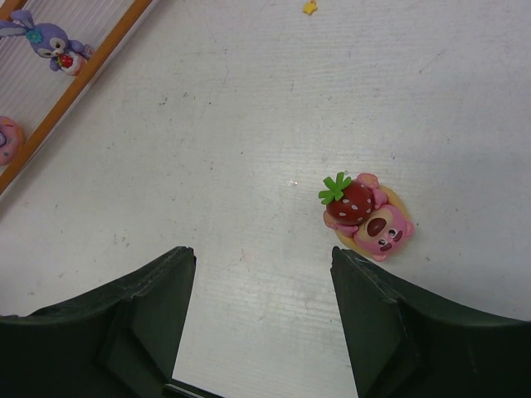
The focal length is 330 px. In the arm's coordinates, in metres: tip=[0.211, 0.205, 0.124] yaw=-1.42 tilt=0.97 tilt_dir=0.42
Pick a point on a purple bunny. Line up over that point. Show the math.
Purple bunny: at (48, 41)
Going straight down, the gripper lands at: (314, 228)
Gap right in the picture ≈ -0.263 m
Gap up in the picture ≈ 0.185 m
Picture right, in the arm's axes = (cos(yaw), sin(yaw)) = (cos(-1.42), sin(-1.42)) = (0.150, -0.989)
Picture up, in the arm's axes = (-sin(yaw), cos(yaw)) = (0.989, 0.150)
Move = gap right · picture right + gap up · picture up = -0.263 · (0.150, -0.989) + 0.185 · (0.989, 0.150) = (0.144, 0.288) m
New position = tip + move = (0.211, 0.205) + (0.144, 0.288) = (0.355, 0.493) m
Distance to move = √(0.144² + 0.288²) = 0.322 m
Lined up before moving (within 0.02 m)? 0.322 ≥ 0.02, so no
